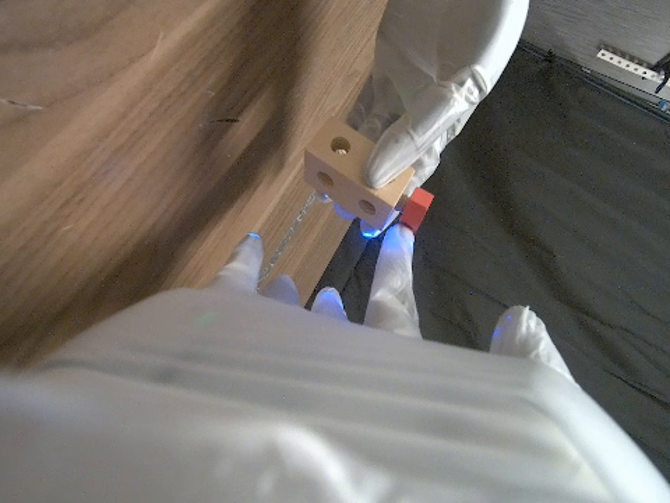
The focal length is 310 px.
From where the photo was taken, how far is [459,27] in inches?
6.86

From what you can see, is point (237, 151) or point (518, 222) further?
point (518, 222)

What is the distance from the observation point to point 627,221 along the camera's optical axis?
2.297 ft

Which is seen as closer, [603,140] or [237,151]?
[237,151]

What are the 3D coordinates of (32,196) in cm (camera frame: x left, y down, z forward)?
(12.6, -2.1, 14.3)

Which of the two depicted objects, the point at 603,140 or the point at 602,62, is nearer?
the point at 603,140

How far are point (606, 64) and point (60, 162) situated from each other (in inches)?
81.03

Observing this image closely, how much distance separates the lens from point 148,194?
19.3 cm

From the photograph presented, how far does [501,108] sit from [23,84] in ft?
3.075

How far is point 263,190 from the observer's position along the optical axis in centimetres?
30.4

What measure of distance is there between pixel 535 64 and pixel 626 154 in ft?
1.092

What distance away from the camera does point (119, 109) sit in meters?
0.159

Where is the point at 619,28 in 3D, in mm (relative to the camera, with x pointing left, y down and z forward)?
(-1255, -904, 1313)

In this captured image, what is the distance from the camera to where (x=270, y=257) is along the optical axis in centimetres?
37.9

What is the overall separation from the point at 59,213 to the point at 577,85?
44.56 inches

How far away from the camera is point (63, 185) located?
15.1 centimetres

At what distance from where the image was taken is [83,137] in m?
0.150

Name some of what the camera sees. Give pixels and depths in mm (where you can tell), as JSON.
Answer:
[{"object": "wooden block", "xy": [353, 176], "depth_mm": 185}, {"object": "red screw", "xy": [416, 207]}]
